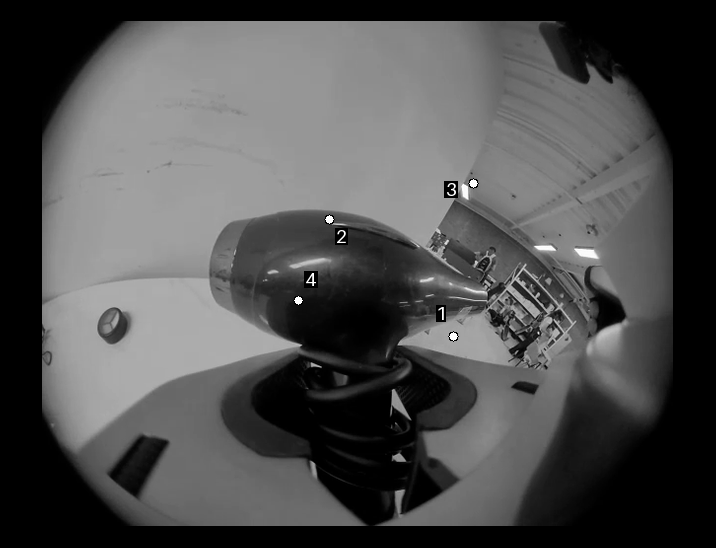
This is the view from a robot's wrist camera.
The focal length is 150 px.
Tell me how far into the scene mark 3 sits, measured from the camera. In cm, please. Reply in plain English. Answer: 314.0 centimeters, roughly.
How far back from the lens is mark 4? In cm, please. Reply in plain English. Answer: 6.0 centimeters.
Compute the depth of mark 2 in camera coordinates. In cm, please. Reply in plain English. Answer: 7.0 centimeters or so.
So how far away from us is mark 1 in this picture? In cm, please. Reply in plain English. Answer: Around 216.6 centimeters.
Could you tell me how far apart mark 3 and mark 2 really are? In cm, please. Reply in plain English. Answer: ~512.7 centimeters
